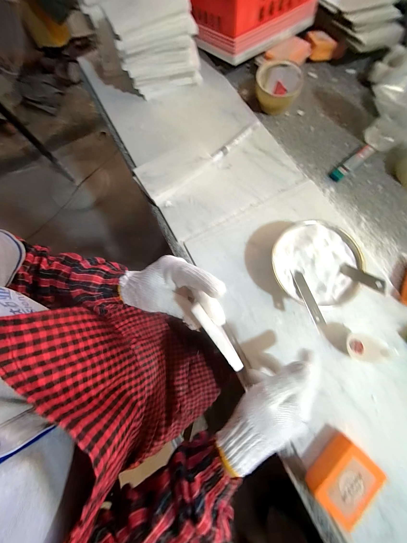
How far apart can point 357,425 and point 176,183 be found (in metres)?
0.53

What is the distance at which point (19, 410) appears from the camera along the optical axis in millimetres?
154

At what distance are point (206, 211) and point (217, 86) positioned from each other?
0.35 m

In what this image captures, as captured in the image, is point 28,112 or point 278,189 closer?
point 278,189

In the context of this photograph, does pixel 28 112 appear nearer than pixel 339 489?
No

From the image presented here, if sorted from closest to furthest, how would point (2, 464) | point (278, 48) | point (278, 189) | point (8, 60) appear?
point (2, 464) → point (278, 189) → point (278, 48) → point (8, 60)

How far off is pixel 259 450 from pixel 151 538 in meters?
0.14

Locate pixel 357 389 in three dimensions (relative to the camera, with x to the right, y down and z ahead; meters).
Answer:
(0.259, 0.199, 0.310)

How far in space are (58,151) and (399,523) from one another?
2454 mm

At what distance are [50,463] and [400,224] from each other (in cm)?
63.3

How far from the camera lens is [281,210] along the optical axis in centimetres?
38.3

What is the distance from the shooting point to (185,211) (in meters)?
0.39

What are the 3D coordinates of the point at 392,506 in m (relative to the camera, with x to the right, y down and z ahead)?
(0.284, 0.352, 0.277)

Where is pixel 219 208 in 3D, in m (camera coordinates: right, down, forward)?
(0.034, -0.133, 0.387)

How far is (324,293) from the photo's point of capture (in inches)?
12.02

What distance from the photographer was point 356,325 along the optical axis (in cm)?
33.1

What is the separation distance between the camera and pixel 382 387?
1.019 feet

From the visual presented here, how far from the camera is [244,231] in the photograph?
37.7 cm

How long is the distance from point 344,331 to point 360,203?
0.893ft

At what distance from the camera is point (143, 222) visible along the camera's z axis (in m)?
1.38

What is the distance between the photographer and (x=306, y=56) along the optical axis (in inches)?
17.89

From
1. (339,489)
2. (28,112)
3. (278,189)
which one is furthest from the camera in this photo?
(28,112)

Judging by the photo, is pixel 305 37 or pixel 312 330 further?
pixel 305 37
